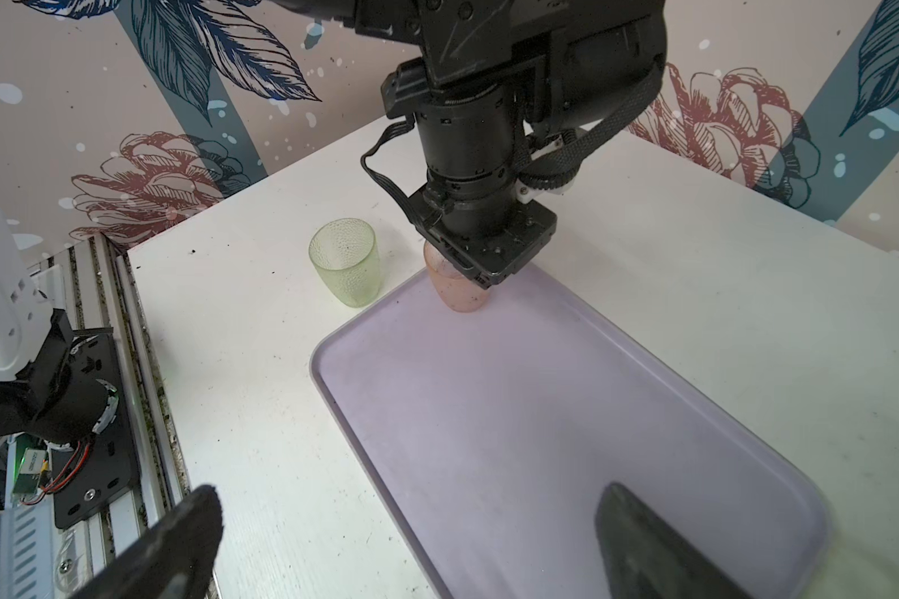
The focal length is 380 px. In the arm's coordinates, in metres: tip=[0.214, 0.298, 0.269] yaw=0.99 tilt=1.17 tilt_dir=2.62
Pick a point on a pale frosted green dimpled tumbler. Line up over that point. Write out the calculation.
Pale frosted green dimpled tumbler: at (342, 244)
Where the gripper would land: (451, 582)
Gap right in the image ≈ -0.103 m
Gap up in the image ≈ 0.299 m
Image right, in the arm's axes = (cos(yaw), sin(yaw)) = (cos(0.99), sin(0.99)) = (0.549, 0.836)
Image up, in the arm's axes = (-sin(yaw), cos(yaw)) = (-0.836, 0.549)
Move = gap right × image right + gap up × image up = -0.103 × (0.549, 0.836) + 0.299 × (-0.836, 0.549) = (-0.307, 0.078) m
Target = tip + move = (0.214, 0.298) + (-0.307, 0.078) = (-0.093, 0.376) m
Length of the move = √((-0.307)² + 0.078²) = 0.317 m
Lined up to begin with (within 0.02 m)? 0.317 ≥ 0.02, so no
